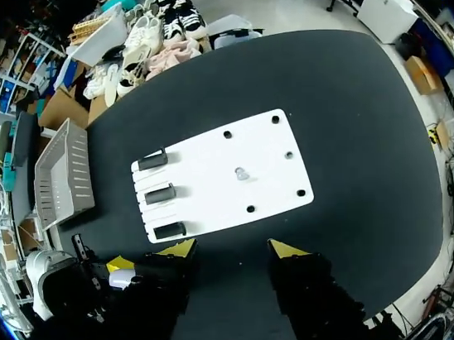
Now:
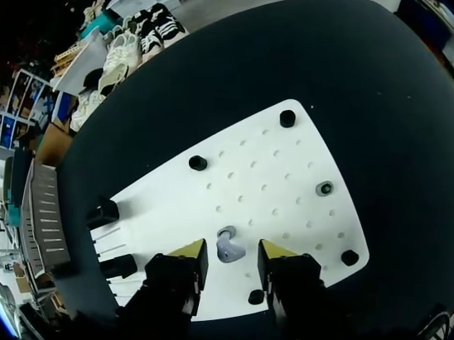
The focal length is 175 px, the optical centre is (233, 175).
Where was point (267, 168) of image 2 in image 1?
[262, 142]
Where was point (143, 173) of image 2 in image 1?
[188, 137]
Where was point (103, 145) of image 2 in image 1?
[151, 115]
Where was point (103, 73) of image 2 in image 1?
[124, 49]
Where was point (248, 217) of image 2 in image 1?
[250, 164]
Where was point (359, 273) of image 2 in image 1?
[307, 206]
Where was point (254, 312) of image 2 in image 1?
[248, 221]
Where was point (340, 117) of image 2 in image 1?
[304, 122]
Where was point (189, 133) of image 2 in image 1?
[221, 118]
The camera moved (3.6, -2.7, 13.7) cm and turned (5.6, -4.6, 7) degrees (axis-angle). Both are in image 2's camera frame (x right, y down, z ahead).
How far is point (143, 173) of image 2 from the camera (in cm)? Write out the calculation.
Same point in image 1: (188, 137)
Lens distortion: too large to triangulate
Estimated depth ≈ 17.1 cm
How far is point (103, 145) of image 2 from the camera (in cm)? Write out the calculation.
Same point in image 1: (151, 115)
Lens distortion: too large to triangulate
Estimated depth ≈ 20.1 cm
